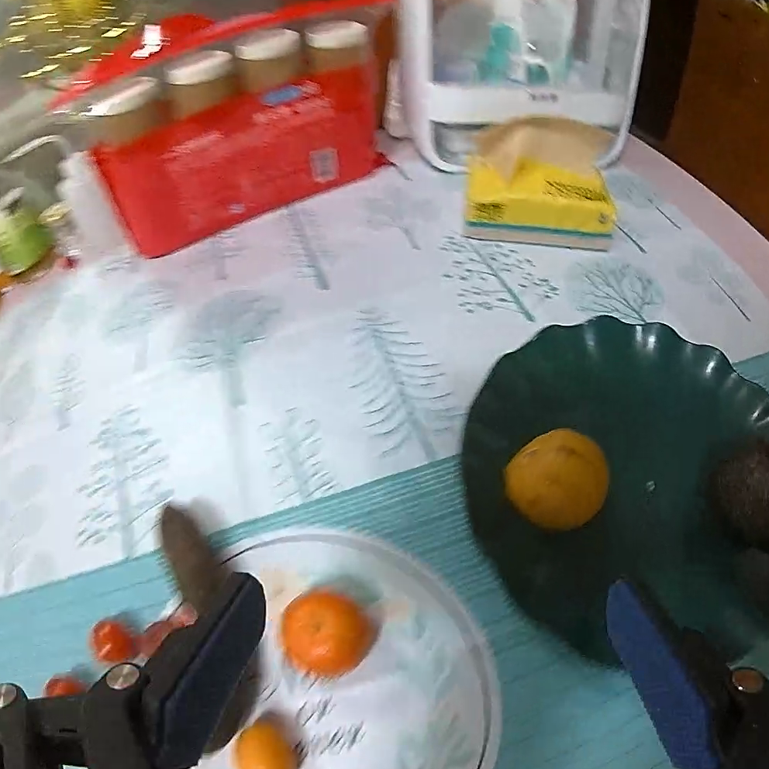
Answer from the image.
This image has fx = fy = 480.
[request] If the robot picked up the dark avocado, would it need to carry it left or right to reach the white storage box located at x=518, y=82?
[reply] left
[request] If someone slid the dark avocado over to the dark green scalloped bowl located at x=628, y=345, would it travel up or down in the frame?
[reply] up
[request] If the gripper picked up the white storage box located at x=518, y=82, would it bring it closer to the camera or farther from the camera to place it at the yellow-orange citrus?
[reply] closer
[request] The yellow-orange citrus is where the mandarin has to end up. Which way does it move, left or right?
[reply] right
